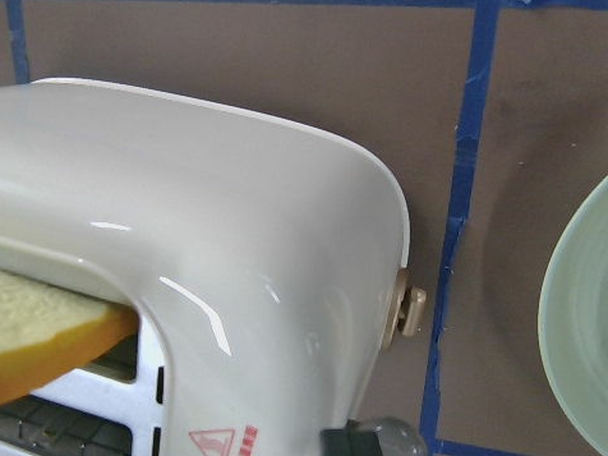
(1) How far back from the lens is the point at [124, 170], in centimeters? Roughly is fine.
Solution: 18 cm.
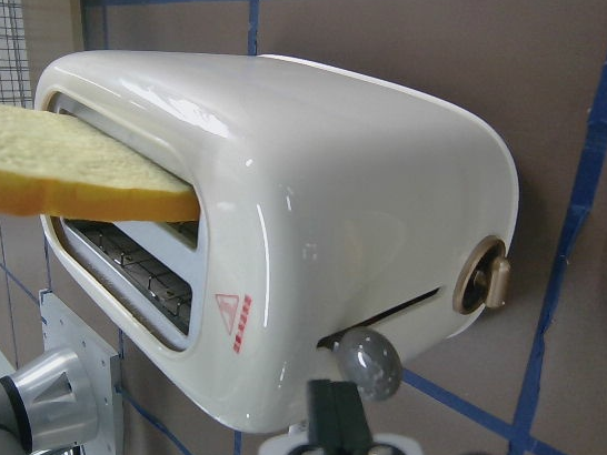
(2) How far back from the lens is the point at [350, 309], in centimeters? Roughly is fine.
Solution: 18 cm.
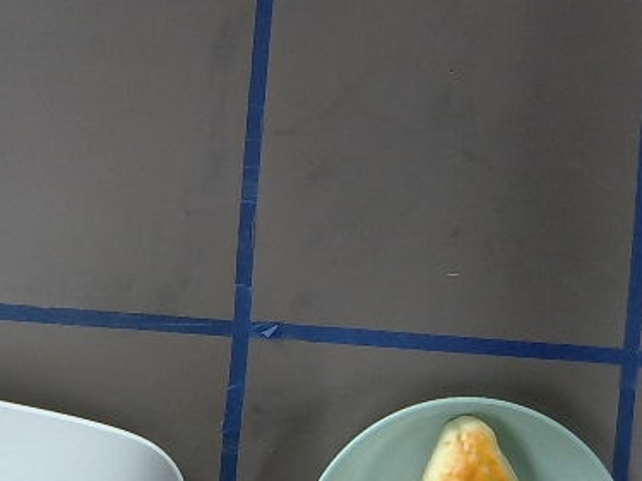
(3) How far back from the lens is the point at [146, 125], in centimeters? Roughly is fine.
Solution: 47 cm.
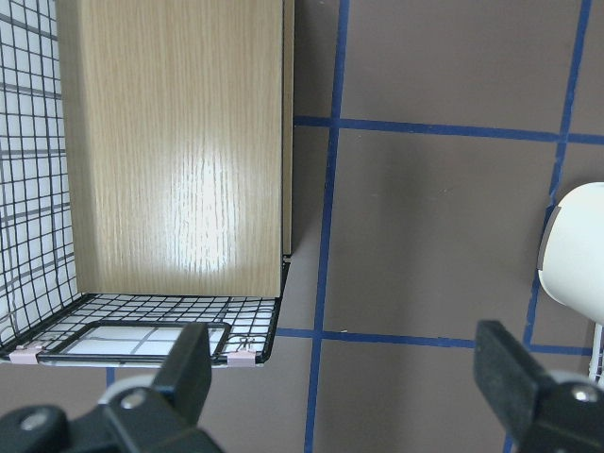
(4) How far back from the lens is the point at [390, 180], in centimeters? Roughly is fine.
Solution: 47 cm.
